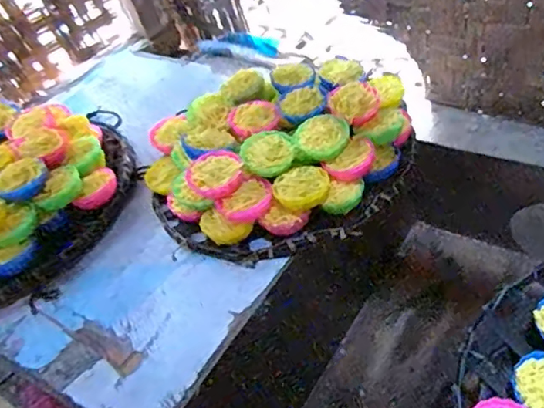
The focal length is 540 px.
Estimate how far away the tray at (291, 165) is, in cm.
66.7
